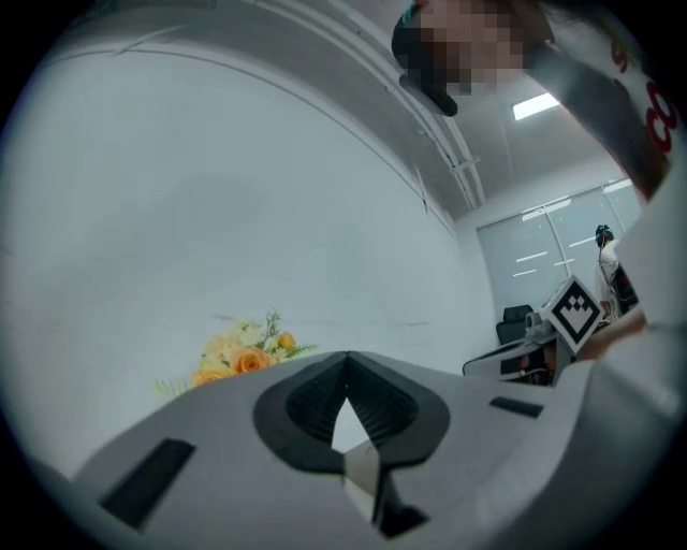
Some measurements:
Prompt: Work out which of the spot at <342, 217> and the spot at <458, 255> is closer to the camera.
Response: spot at <342, 217>

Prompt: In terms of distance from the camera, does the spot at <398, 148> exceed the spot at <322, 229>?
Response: yes

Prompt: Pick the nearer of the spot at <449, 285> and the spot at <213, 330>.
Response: spot at <213, 330>

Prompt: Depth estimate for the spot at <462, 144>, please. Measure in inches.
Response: 40.1

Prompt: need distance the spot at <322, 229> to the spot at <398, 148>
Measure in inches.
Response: 55.0

